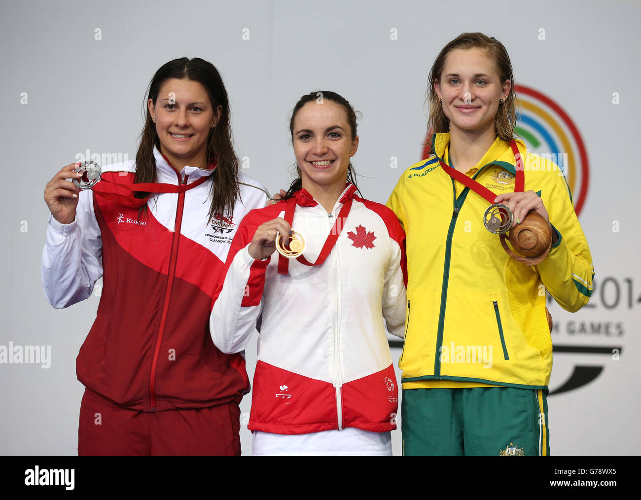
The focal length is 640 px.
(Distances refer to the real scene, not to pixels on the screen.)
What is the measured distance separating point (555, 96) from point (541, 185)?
2105 millimetres

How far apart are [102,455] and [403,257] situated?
1083 millimetres

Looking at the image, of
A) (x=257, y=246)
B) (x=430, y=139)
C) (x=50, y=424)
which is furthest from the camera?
(x=50, y=424)

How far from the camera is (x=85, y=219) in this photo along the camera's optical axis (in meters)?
2.02

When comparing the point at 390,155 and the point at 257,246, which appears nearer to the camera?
the point at 257,246

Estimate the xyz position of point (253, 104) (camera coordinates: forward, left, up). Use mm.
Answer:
(3574, 372, 809)

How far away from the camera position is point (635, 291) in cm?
367

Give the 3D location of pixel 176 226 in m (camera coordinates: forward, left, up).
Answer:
(2.01, 0.45, 0.07)

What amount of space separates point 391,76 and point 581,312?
1.71m

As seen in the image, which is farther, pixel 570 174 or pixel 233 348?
pixel 570 174

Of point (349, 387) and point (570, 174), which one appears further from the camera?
point (570, 174)

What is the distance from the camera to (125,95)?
358cm

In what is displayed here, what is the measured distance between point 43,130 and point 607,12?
3.28 meters

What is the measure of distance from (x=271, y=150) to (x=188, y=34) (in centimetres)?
79

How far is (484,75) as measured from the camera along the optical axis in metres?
1.90

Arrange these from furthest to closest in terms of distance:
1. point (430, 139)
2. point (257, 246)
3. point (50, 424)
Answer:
point (50, 424) > point (430, 139) > point (257, 246)

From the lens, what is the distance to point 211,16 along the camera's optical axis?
356 centimetres

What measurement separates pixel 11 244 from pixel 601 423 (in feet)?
11.4

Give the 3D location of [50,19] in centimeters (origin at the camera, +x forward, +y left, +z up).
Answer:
(356, 150, 128)

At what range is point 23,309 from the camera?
354 cm

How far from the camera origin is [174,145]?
6.64 feet

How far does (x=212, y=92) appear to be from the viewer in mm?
2094

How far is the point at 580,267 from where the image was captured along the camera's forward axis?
182cm
